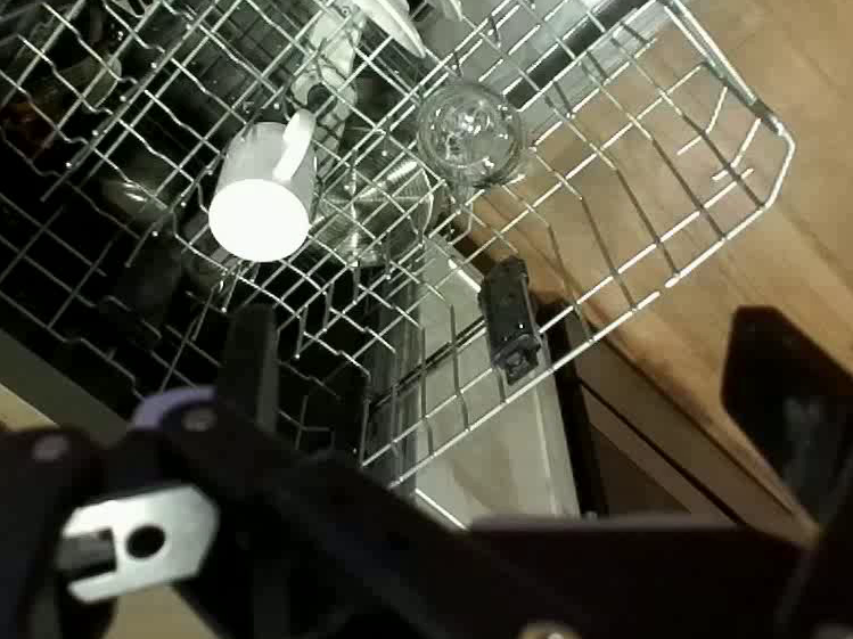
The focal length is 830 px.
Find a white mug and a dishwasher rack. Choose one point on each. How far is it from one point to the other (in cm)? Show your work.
White mug: at (267, 177), depth ≈ 66.3 cm
Dishwasher rack: at (145, 32), depth ≈ 76.5 cm
Gap across the image ≈ 18.8 cm
Depth gap = 76.5 - 66.3 = 10.2 cm
Straight-line distance = √(gap across the image² + depth gap²) = √(18.8² + 10.2²) = 21.4 cm
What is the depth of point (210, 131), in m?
0.766
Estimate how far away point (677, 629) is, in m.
0.081
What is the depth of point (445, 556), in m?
0.082
